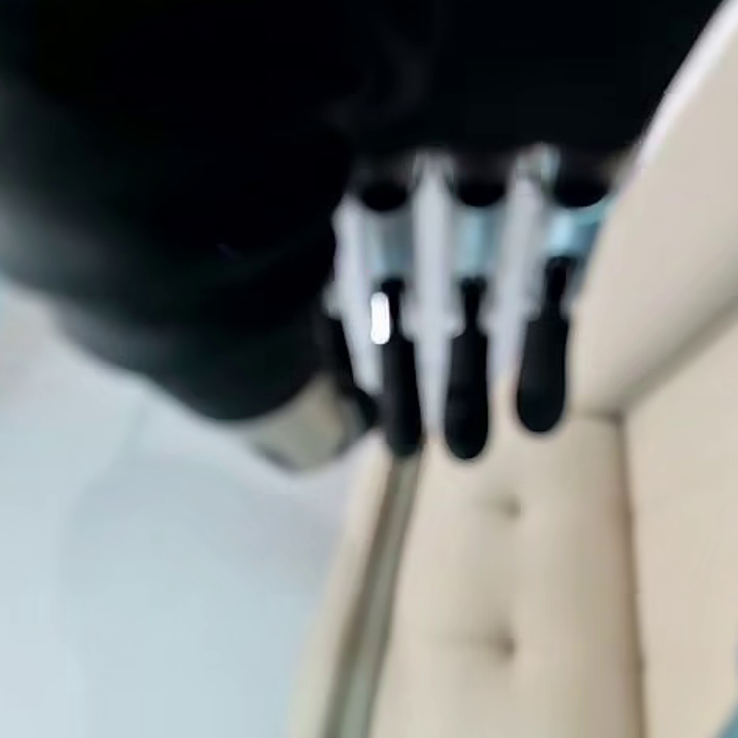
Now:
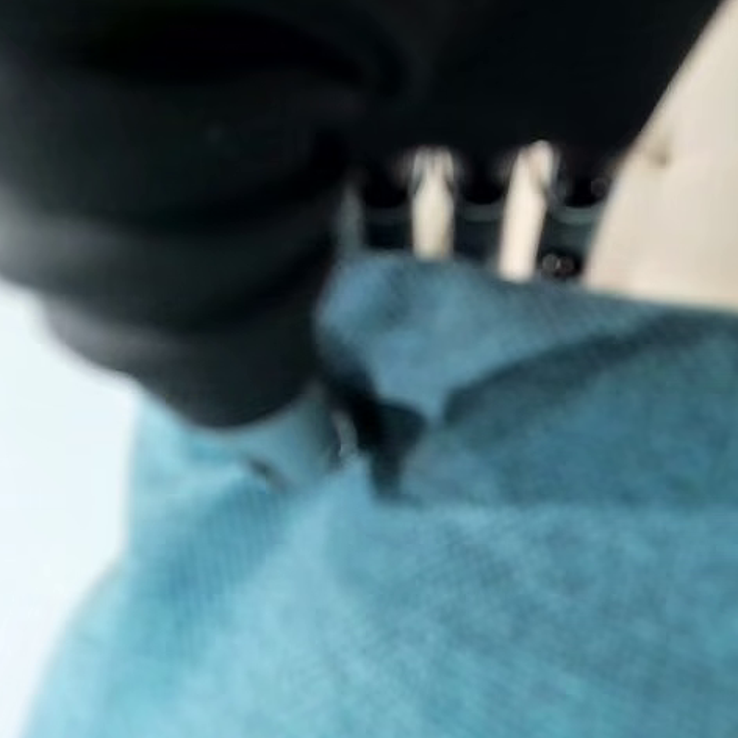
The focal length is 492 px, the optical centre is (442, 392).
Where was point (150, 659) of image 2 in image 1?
out of view
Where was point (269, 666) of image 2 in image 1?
out of view
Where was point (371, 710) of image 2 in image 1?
out of view
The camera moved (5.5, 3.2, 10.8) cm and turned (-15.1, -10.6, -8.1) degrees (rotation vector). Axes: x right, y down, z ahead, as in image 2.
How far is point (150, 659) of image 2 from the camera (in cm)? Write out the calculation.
In image 1: out of view, so can't triangulate
Depth by eye ≈ 9.4 cm
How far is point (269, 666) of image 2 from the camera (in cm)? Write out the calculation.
In image 1: out of view, so can't triangulate
Depth by eye ≈ 8.7 cm
